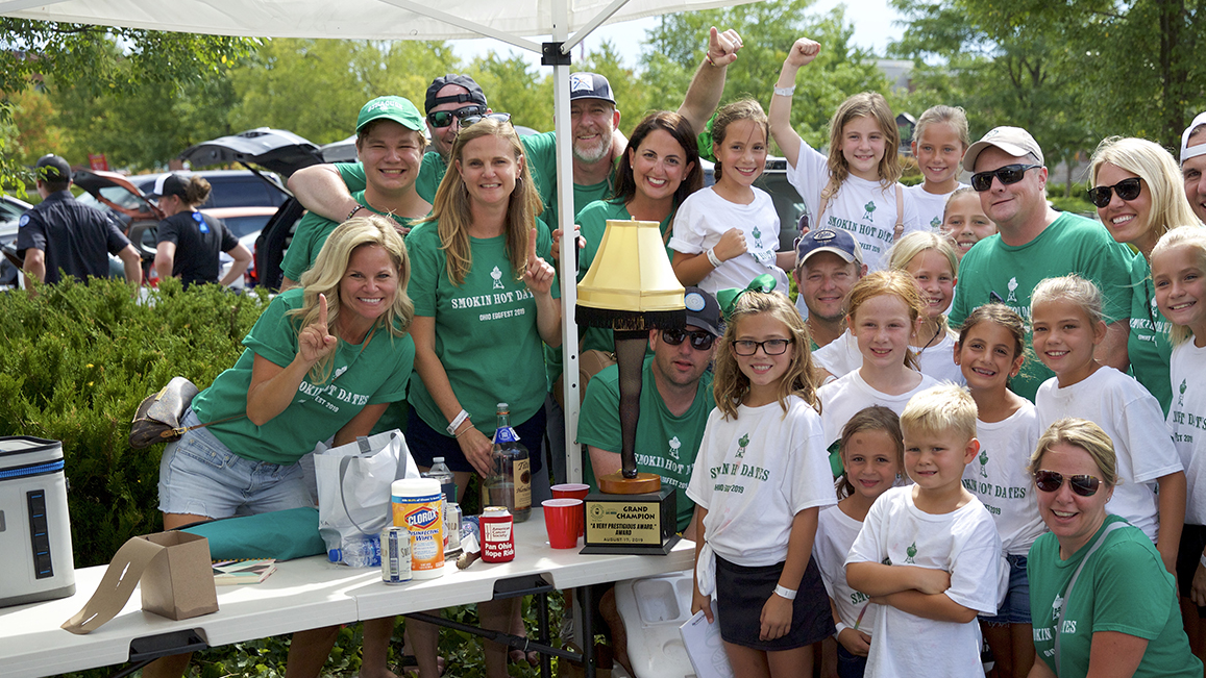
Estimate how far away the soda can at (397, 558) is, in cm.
359.0
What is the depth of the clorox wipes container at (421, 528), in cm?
363.9
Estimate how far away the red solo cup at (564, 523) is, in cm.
405.9
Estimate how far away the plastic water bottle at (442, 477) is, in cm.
396.5
